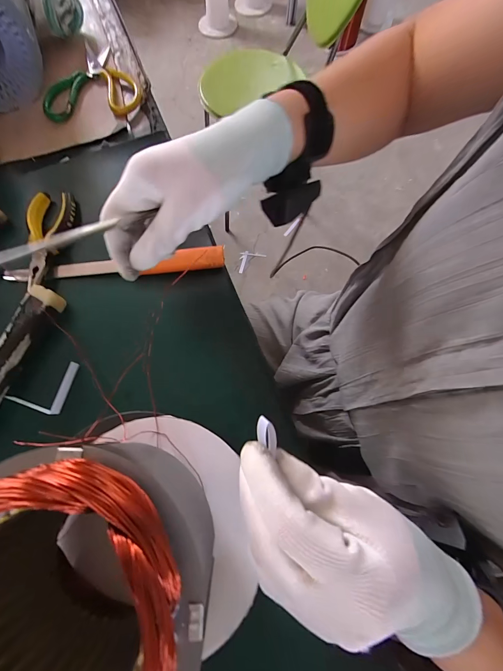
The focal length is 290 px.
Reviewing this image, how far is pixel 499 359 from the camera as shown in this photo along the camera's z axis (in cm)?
19.5

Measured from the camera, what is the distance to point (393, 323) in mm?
268

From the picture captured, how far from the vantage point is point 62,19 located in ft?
1.56

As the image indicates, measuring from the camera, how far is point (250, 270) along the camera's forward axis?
1244 millimetres

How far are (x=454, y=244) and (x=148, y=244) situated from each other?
0.21 m

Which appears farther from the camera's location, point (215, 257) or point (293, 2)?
point (293, 2)

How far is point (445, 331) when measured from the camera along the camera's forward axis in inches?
8.80

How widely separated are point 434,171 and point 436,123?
1213mm

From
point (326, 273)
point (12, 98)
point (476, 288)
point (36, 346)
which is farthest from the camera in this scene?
point (326, 273)

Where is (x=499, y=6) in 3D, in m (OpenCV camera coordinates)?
(0.162, -0.218, 0.218)

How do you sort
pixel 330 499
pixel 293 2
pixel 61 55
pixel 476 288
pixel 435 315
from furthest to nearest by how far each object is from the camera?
pixel 293 2 > pixel 61 55 > pixel 435 315 > pixel 476 288 > pixel 330 499

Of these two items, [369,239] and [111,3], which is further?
[369,239]

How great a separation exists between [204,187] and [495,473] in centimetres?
26.3

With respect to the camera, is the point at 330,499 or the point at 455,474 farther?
the point at 455,474

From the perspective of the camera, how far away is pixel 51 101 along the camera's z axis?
17.51 inches

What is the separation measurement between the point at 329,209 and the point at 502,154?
116.4 centimetres

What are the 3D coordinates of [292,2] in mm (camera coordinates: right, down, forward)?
(234, -2071, 1924)

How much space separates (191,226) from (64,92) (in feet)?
1.52

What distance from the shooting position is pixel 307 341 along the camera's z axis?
0.47 m

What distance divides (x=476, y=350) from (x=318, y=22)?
132.8 cm

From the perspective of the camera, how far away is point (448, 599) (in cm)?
17.8

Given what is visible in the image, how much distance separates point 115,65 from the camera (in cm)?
49.8

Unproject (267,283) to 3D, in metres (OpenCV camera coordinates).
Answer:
(0.050, -0.212, 1.233)
